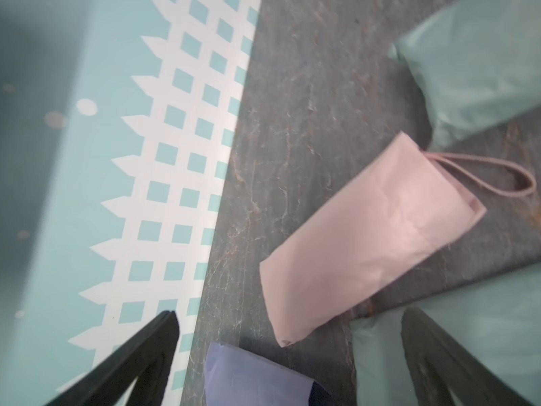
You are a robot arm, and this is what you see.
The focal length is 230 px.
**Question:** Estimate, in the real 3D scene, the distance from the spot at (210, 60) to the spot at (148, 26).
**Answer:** 0.099 metres

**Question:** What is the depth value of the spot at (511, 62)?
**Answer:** 0.098 metres

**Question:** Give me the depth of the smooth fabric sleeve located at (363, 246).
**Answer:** 0.138 metres

